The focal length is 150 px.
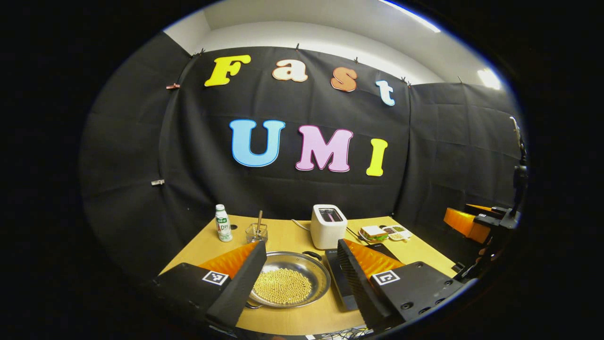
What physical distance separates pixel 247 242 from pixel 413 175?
128.7cm

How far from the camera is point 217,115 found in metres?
0.750

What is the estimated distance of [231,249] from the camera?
0.512 meters

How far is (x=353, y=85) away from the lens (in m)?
0.870

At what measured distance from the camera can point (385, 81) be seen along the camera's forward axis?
91.2 cm

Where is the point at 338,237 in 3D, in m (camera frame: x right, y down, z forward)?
(0.151, 0.302, 0.567)

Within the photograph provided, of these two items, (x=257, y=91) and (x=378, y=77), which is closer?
(x=257, y=91)

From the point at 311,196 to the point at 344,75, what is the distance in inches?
39.64

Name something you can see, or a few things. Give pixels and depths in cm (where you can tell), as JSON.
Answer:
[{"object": "black induction cooktop", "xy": [334, 271], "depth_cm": 38.0}, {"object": "stick", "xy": [260, 217], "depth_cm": 63.7}, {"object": "white toaster", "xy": [328, 225], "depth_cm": 55.0}, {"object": "wooden table", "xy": [292, 321]}, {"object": "shallow steel pot", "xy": [309, 269], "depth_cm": 39.9}, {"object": "small bottle", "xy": [223, 223], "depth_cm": 55.0}]

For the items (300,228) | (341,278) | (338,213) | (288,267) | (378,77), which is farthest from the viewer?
(378,77)

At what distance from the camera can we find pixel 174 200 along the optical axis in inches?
28.14

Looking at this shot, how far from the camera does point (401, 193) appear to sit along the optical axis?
1075 millimetres

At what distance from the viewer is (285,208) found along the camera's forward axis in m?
0.940

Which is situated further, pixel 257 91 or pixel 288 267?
pixel 257 91

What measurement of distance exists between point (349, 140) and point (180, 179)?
3.747ft

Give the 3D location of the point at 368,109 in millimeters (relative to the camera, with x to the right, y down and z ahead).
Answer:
(474, -525, 919)

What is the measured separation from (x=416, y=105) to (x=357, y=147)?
0.886m

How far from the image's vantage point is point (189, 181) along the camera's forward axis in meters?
0.766
